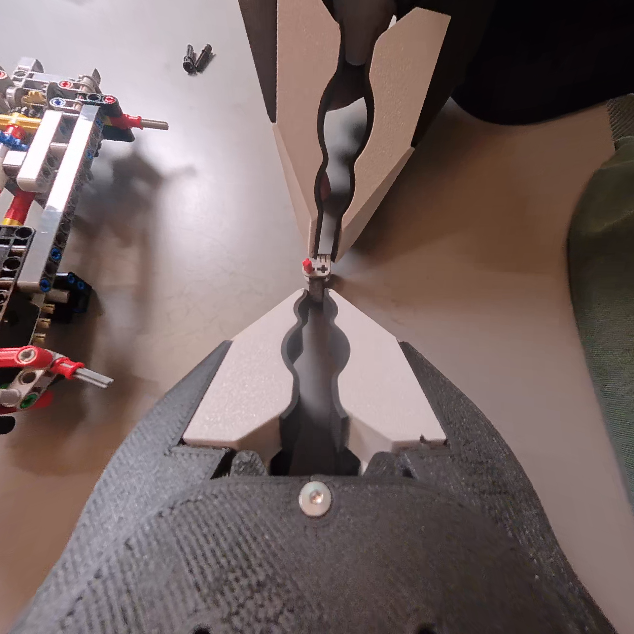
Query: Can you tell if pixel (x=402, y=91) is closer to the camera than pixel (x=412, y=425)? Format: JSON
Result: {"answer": false}
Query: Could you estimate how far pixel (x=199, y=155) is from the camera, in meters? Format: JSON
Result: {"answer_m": 0.190}
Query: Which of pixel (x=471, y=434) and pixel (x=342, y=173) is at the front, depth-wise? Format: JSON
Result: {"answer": "pixel (x=471, y=434)"}
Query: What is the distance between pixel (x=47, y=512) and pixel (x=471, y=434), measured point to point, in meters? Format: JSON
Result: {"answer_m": 0.193}
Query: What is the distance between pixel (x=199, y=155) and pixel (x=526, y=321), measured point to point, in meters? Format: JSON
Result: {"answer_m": 0.238}
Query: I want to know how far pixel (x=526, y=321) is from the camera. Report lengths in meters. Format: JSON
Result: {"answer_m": 0.152}
